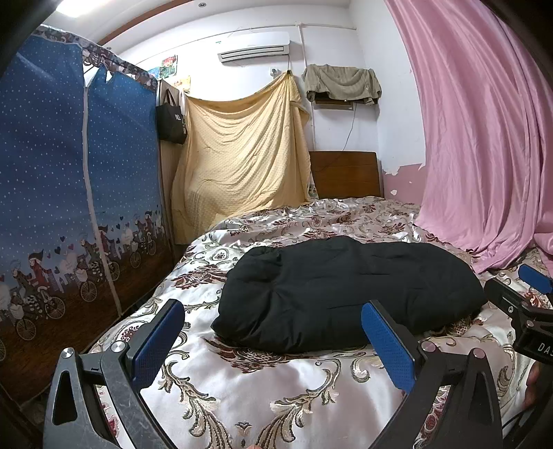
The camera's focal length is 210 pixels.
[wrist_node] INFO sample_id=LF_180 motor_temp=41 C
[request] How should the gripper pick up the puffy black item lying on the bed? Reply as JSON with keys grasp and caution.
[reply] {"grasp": "pinch a fold of the fabric near the middle and lift slowly", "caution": "avoid catching the bedspread underneath"}
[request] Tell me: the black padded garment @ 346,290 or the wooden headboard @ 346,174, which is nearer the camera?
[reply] black padded garment
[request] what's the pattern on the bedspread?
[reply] floral, with leafy scrolls
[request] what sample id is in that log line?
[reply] The sample id is LF_180.
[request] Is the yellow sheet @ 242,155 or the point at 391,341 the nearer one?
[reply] point at 391,341
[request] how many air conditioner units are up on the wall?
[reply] There is one air conditioner unit on the wall.
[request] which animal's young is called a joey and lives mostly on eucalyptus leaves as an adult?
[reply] That's the koala.
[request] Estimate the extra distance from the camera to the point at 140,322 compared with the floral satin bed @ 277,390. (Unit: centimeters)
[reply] 11.3
